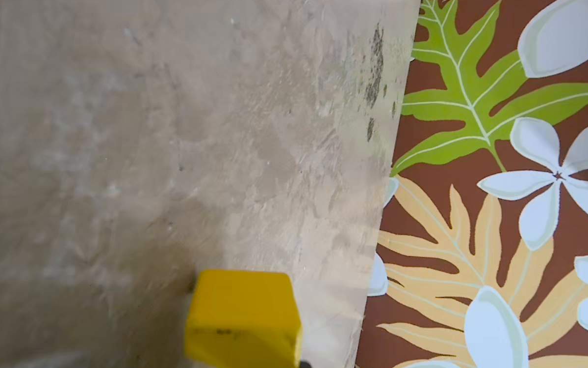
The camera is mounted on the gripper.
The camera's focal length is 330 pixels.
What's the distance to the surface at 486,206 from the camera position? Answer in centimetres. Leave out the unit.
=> 43.7
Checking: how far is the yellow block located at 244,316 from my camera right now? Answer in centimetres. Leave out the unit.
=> 8.0
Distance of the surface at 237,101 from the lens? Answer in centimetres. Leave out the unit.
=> 10.9
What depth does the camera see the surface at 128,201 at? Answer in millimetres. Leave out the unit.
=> 75
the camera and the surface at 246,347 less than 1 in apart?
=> no
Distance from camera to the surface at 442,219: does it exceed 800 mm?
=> no
